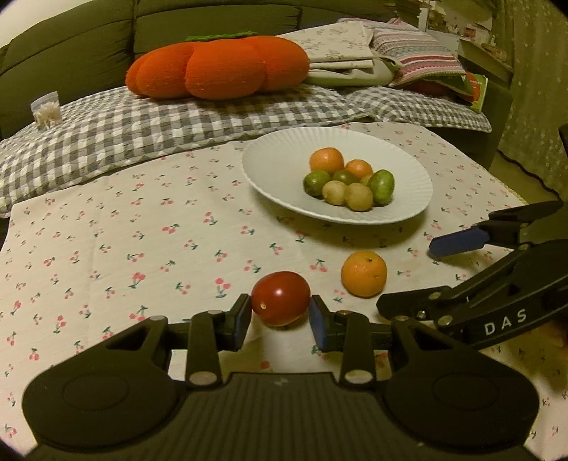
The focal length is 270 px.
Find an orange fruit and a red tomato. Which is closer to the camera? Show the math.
Orange fruit: pixel (364, 271), depth ~ 18.4 cm
Red tomato: pixel (280, 295), depth ~ 14.5 cm
Depths: 14.5 < 18.4
Answer: red tomato
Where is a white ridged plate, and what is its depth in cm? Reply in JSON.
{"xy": [275, 165], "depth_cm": 29.5}
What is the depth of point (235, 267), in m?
0.21
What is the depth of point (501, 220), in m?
0.16
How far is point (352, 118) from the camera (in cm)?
42.9
